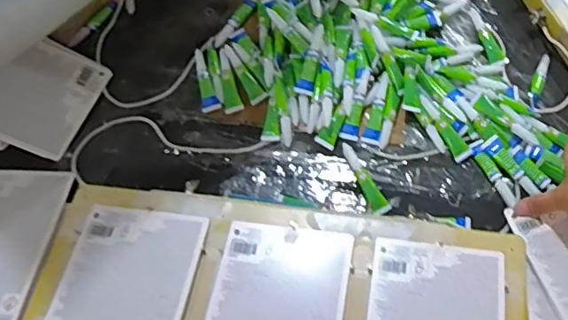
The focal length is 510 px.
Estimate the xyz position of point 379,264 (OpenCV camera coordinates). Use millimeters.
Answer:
(86, 92, 449)

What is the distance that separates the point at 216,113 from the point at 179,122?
42 mm

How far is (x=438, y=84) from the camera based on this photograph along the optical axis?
53.3 centimetres

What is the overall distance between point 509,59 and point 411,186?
0.636 feet

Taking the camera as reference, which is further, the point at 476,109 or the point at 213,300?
the point at 476,109

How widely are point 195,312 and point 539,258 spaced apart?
309 mm

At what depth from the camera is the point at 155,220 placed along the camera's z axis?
50.3 cm

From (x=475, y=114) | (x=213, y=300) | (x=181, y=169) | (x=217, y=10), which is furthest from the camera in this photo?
(x=217, y=10)

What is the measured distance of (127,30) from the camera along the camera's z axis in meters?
0.651

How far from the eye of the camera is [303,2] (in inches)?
23.38

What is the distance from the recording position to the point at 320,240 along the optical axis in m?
0.471

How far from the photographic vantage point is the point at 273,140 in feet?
1.826

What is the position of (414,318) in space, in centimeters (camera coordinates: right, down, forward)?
(11.1, 13.3, 42.5)

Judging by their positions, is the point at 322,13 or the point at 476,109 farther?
the point at 322,13

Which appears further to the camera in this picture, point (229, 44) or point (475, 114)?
point (229, 44)

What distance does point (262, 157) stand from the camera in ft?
1.828

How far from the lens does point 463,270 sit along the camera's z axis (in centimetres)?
43.2

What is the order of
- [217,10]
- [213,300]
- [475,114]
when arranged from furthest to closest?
[217,10] → [475,114] → [213,300]

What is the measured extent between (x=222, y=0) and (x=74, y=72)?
18.7cm

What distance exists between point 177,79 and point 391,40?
0.251 meters

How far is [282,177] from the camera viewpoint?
1.786ft

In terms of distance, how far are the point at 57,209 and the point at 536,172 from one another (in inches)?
18.97

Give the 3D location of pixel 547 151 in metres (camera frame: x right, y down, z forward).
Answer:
(0.269, -0.008, 0.485)
